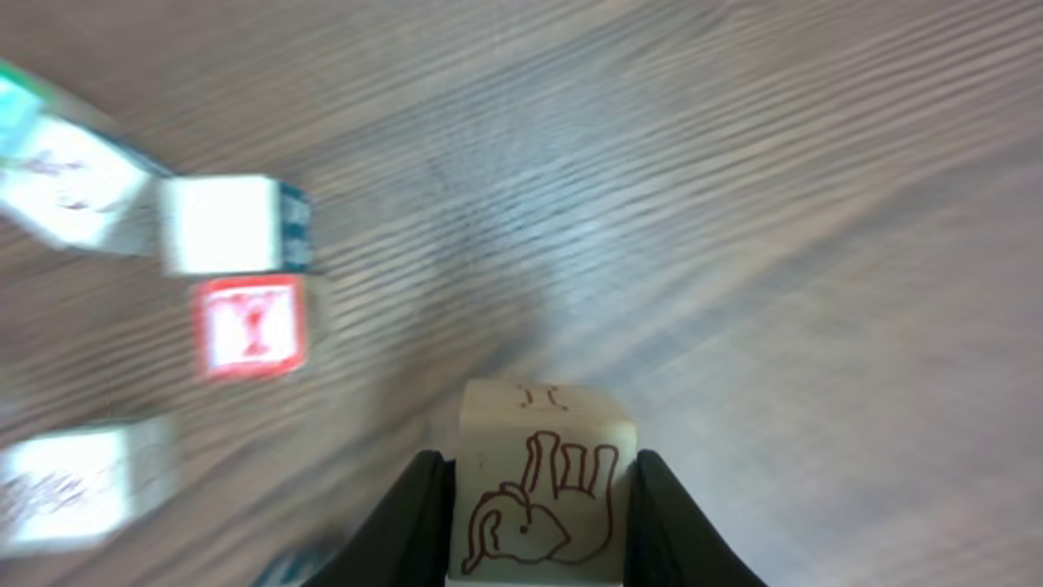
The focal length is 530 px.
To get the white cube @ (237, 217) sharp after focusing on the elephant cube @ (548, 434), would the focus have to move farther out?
Yes.
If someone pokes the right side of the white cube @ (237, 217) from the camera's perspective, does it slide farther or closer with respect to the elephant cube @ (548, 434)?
Farther.
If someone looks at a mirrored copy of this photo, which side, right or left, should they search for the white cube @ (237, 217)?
Right.
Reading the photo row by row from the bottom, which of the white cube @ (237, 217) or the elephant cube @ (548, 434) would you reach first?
The elephant cube.
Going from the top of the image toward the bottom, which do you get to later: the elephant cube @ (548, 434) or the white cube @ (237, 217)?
The elephant cube.
